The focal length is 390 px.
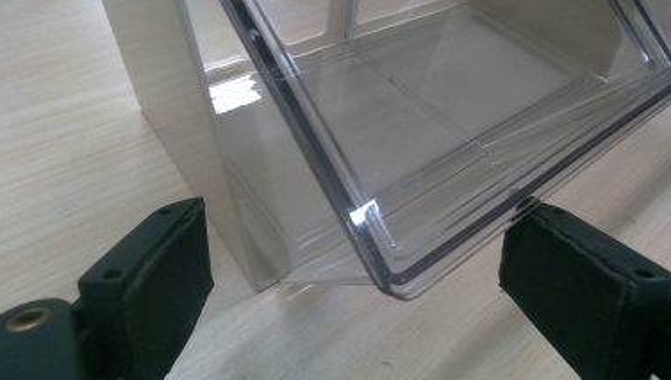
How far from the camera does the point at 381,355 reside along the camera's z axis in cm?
13.9

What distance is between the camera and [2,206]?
159 mm

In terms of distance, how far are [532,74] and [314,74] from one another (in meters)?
0.144

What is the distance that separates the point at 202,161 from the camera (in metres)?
0.134

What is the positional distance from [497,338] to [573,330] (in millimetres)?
79

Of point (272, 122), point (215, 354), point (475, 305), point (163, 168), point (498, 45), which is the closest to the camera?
point (215, 354)

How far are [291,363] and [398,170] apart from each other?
0.344 feet

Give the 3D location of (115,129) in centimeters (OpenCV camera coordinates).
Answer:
(-11.3, -3.1, 19.3)

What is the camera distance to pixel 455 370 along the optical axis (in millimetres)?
140

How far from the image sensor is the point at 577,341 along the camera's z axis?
0.250 ft

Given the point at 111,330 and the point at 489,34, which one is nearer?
the point at 111,330

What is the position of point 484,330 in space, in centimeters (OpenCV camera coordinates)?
(5.7, 5.4, 15.0)

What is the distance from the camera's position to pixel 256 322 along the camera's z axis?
0.142m

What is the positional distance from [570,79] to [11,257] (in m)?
0.320

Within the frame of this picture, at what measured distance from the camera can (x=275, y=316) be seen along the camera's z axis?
0.144 metres

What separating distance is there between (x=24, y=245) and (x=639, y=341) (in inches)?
7.69

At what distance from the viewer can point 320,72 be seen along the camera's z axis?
238 millimetres

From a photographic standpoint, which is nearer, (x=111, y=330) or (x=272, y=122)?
(x=111, y=330)

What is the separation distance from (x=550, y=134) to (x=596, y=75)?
7.5 cm

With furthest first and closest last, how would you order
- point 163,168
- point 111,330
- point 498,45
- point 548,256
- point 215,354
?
point 498,45, point 163,168, point 215,354, point 548,256, point 111,330

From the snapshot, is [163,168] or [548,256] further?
[163,168]

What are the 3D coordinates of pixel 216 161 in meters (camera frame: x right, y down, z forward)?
(-0.037, -0.009, 0.120)

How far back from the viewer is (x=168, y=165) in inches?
7.21
